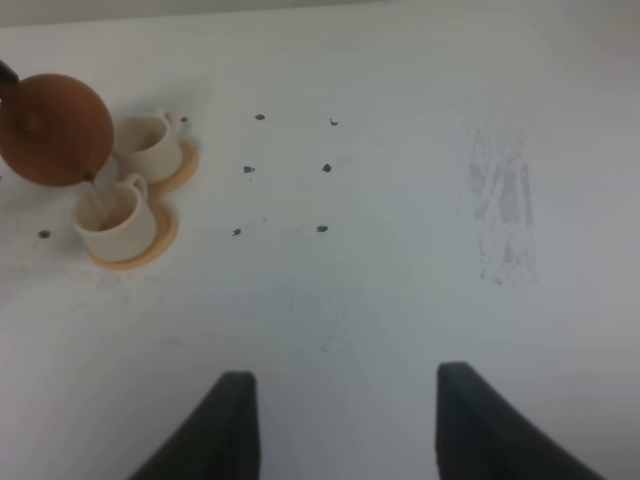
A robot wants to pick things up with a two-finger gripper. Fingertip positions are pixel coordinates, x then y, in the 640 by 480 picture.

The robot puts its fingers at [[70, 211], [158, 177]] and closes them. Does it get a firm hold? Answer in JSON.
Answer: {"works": false, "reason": "slips"}

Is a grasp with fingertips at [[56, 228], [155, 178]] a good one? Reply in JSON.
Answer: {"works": false, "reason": "slips"}

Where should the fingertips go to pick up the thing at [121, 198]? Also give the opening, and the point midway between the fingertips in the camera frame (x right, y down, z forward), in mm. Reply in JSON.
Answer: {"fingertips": [[74, 251], [166, 203]], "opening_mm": 80, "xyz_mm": [-159, -14, 490]}

